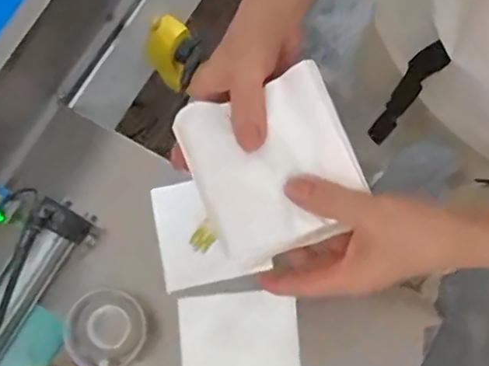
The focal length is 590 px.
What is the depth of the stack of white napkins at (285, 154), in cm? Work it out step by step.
Opposite edges: (192, 101), (265, 270)
Real size: about 13.2 cm
Size in pixels = sqrt((265 - 192)^2 + (270 - 101)^2) = 184 px
Depth = focal length * real size / size in pixels = 590 * 13.2 / 184 = 42.3 cm
